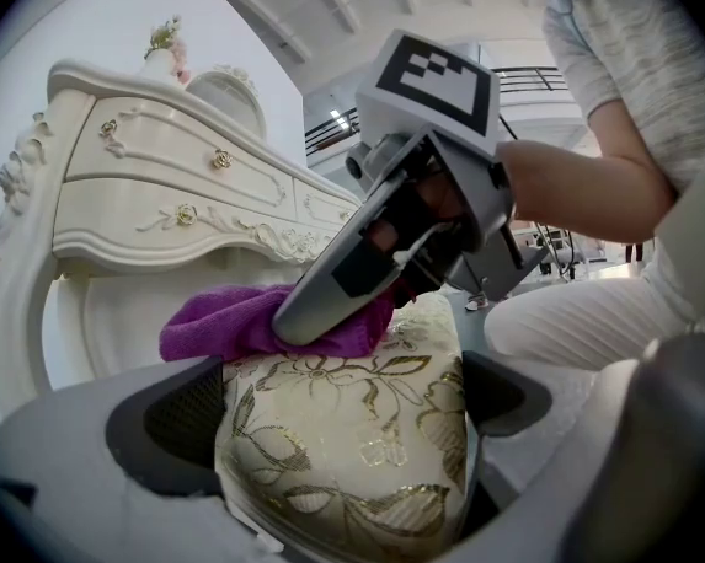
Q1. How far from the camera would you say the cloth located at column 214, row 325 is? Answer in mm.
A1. About 106 millimetres.

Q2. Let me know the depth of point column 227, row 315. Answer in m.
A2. I'd say 0.109 metres.

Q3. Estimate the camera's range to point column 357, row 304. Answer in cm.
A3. Roughly 10.5 centimetres.

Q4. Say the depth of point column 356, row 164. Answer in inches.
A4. Estimated at 5.0 inches.

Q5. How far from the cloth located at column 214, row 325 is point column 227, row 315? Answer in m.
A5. They're about 0.011 metres apart.

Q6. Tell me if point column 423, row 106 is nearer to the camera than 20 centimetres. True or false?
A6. True.

